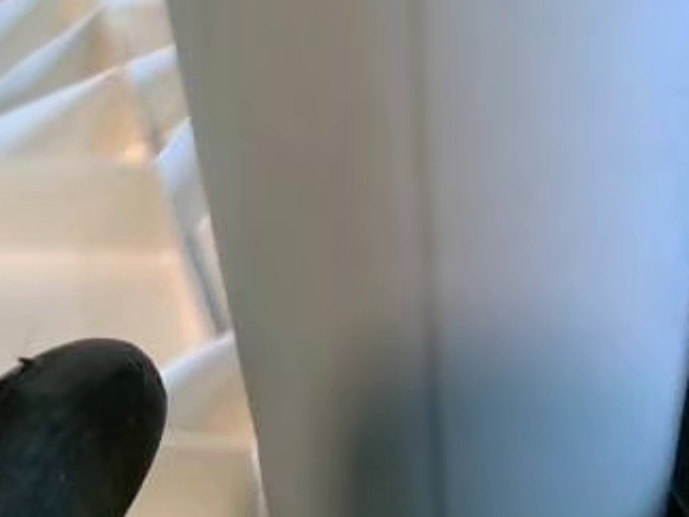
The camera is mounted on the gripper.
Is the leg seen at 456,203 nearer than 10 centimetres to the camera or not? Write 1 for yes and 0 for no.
1
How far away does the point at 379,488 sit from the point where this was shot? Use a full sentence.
In this image, the depth of the point at 379,488 is roughly 6 centimetres.
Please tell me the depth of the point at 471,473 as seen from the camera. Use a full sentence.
In camera coordinates, the point at 471,473 has a depth of 6 centimetres.
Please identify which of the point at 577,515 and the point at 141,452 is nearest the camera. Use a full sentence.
From the camera's viewpoint, the closer of the point at 577,515 and the point at 141,452 is the point at 577,515.
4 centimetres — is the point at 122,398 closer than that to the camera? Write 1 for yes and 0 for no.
0
